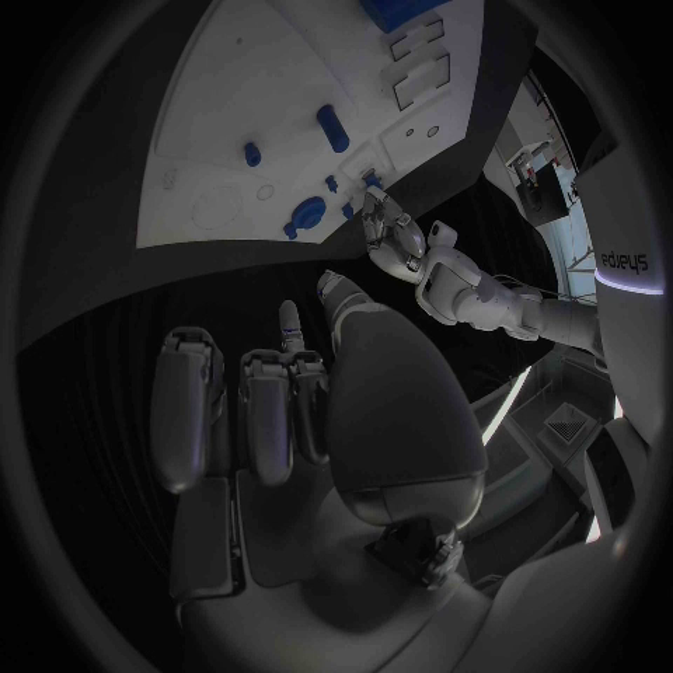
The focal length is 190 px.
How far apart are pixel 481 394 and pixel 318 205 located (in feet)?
4.595

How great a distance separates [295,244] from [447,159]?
0.395 metres

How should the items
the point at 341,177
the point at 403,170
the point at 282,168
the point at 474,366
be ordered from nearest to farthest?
the point at 282,168, the point at 341,177, the point at 403,170, the point at 474,366

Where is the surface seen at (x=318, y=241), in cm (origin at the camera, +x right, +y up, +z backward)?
(-3.6, 19.7, -45.7)

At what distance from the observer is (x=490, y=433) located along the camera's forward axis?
121.6 cm

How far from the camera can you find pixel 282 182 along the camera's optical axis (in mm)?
188

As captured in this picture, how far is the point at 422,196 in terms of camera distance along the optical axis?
48.0cm

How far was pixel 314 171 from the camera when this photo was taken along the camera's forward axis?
0.216m

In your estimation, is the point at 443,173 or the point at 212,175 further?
the point at 443,173

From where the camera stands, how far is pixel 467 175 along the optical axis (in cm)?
42.3

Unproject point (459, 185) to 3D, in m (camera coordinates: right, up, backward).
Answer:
(0.441, 0.426, -0.486)

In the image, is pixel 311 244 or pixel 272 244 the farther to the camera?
pixel 311 244

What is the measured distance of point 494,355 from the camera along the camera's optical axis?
0.978 m

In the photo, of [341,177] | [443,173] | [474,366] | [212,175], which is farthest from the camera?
[474,366]

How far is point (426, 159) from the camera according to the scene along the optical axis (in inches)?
11.04

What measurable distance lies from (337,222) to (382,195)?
0.153m

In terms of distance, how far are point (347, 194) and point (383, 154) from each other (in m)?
0.092

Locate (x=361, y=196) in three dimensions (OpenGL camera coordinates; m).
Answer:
(0.057, 0.229, -0.338)

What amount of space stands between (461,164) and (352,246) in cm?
42.7

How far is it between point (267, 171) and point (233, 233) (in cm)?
11.2

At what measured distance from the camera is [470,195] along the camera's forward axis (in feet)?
3.138

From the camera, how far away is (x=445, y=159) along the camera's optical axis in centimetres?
30.3
